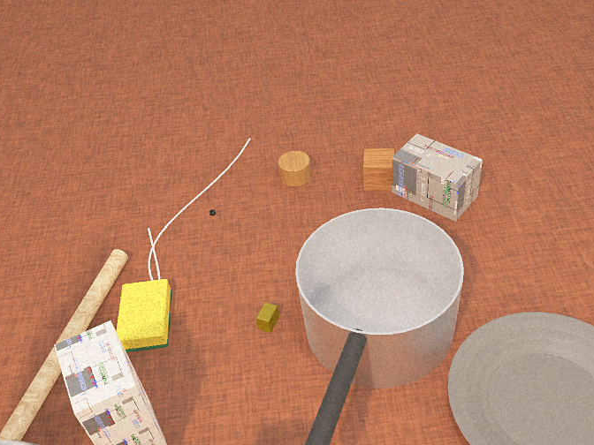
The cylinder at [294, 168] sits 42 inches from the camera.
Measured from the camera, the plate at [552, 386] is 31 inches away.
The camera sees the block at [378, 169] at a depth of 41 inches.
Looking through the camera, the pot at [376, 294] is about 36 inches away.
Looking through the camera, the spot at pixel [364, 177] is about 41 inches away.
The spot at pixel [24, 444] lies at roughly 31 inches from the camera.
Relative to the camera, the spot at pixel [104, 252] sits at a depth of 40 inches.
